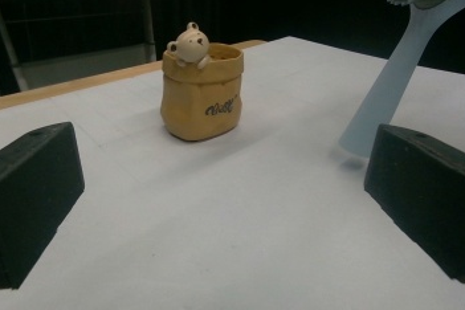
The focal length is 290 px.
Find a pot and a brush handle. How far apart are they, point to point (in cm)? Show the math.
Pot: at (203, 101), depth ≈ 26.1 cm
Brush handle: at (394, 78), depth ≈ 20.8 cm
Gap across the image ≈ 14.0 cm
Depth gap = 26.1 - 20.8 = 5.3 cm
Total distance = sqrt(gap across the image^2 + depth gap^2) = sqrt(14.0^2 + 5.3^2) = 15.0 cm
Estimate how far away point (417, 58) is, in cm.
20.1
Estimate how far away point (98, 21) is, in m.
1.599
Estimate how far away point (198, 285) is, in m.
0.160
